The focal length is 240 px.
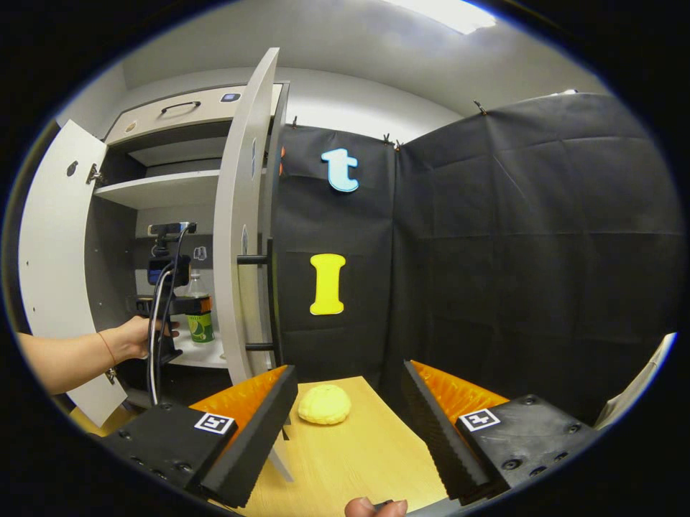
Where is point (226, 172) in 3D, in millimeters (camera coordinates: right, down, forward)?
(-104, -86, 171)

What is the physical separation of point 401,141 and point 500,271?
129.5 centimetres

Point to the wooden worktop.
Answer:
(351, 459)

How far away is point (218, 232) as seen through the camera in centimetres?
17.1

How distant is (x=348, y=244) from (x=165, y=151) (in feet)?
3.209

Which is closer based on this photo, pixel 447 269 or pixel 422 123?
pixel 447 269

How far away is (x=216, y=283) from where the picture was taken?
170 millimetres

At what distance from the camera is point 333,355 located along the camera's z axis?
3.814 feet

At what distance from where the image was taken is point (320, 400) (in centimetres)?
61.5

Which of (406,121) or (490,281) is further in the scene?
(406,121)

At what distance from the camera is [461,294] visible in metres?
0.859

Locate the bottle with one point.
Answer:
[198, 315]

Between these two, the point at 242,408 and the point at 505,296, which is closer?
the point at 242,408

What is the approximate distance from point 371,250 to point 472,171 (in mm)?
709

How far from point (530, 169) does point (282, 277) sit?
1.180 m

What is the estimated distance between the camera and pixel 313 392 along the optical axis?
661 millimetres

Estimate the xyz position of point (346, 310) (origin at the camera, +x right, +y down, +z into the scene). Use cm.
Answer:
(0.6, 31.4, 119.5)

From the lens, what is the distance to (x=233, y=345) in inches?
6.81

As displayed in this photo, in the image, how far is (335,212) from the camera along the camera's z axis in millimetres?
1181
